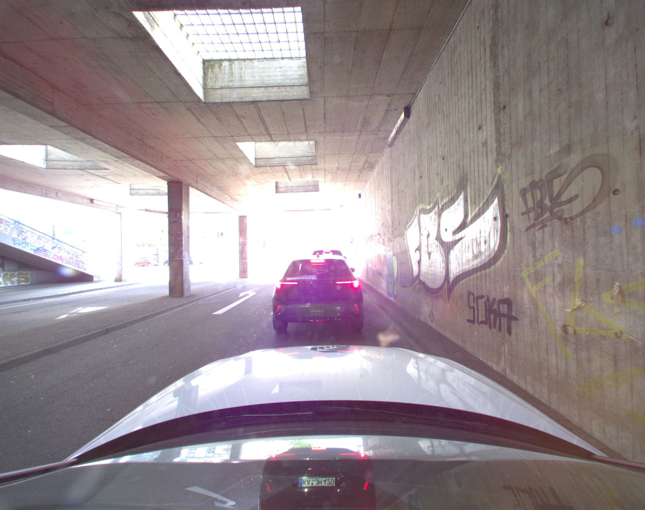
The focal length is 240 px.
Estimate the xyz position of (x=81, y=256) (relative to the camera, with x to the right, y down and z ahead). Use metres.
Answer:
(-15.08, 0.16, 14.86)

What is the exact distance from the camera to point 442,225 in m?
4.20

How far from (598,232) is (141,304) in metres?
9.54

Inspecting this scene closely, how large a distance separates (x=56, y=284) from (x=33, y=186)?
6.12 m

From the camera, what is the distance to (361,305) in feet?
14.7

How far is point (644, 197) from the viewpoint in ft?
5.11

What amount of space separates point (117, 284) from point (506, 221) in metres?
19.2

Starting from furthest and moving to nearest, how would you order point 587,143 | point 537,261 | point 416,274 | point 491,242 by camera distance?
point 416,274 → point 491,242 → point 537,261 → point 587,143

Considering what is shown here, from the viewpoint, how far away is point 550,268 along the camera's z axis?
7.27 feet

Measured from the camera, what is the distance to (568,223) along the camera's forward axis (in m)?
2.05

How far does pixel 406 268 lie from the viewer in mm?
6162

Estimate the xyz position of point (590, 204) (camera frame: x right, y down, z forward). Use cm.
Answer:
(203, -37, 186)

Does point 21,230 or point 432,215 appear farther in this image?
point 21,230

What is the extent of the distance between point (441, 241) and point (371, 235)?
6.55 m

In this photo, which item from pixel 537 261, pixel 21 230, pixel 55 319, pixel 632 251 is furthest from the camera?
pixel 21 230

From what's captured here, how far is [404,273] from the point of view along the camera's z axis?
6.35 metres

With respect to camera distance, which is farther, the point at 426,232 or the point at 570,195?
the point at 426,232

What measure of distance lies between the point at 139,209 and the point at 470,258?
1995 cm

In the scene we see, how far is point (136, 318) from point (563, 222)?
7606 mm

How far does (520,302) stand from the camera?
2553 mm

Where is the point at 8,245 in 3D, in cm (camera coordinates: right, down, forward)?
(-1512, -36, 1146)

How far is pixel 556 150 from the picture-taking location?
2128 millimetres

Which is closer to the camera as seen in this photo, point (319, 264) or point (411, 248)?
point (319, 264)
